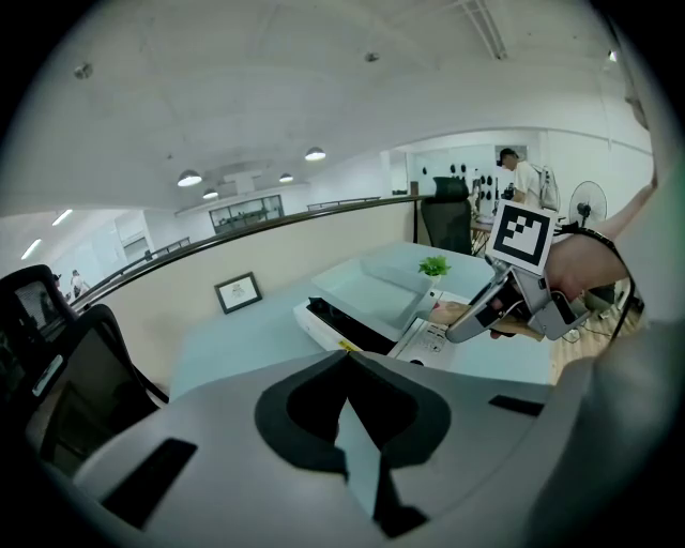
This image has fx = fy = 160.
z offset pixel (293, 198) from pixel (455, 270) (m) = 6.01
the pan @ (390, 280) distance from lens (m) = 0.37
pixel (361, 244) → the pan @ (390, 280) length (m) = 0.53
